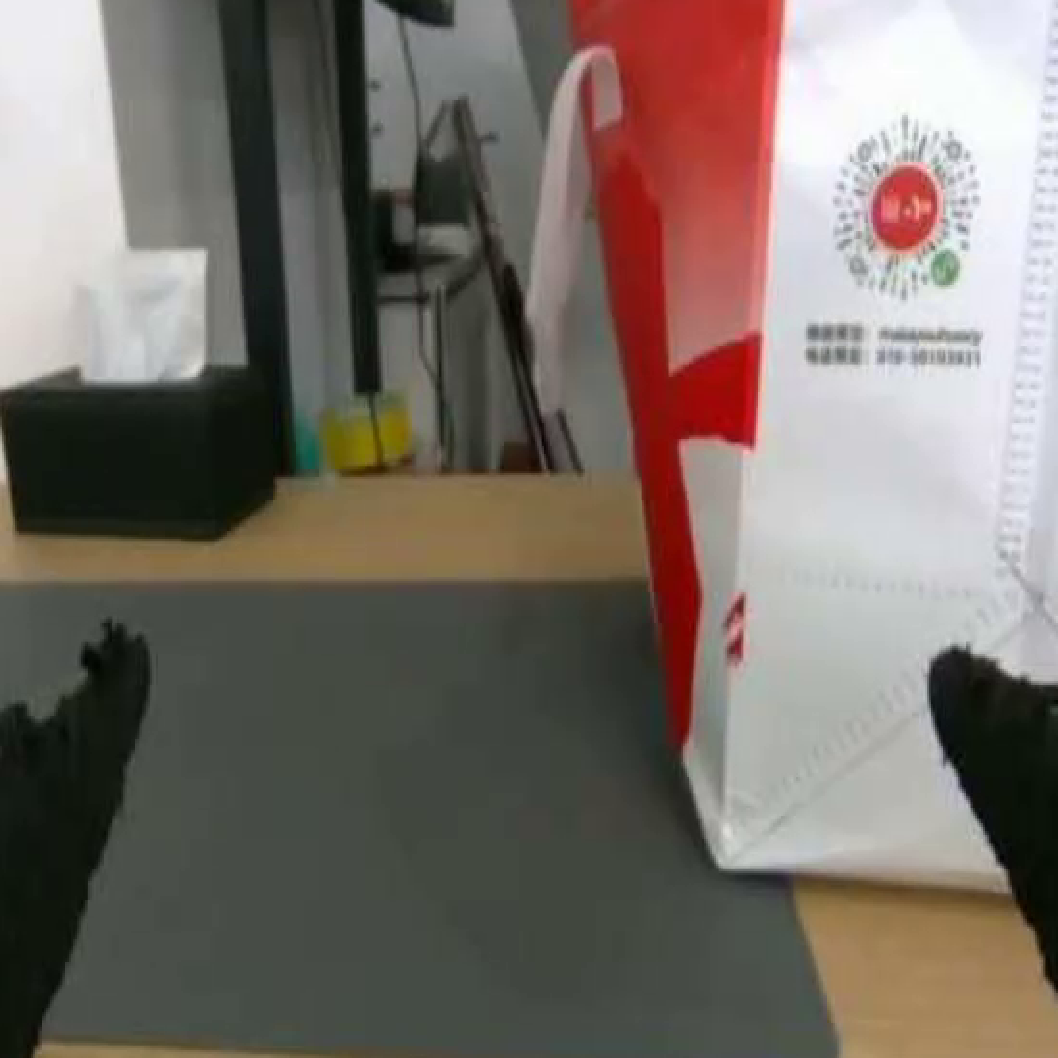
### What's the range from the camera to the round red logo at [903, 210] (millimetres)?
Roughly 322 mm.

### What is the depth value of the bag at [993, 281] (millimetres)?
The depth is 319 mm.

### Actual length of the black tissue box at [172, 460], please. Answer in millimetres.
Looks like 230 mm.

### Depth to the black tissue box at [172, 460], please. Answer in millimetres.
I'd say 769 mm.

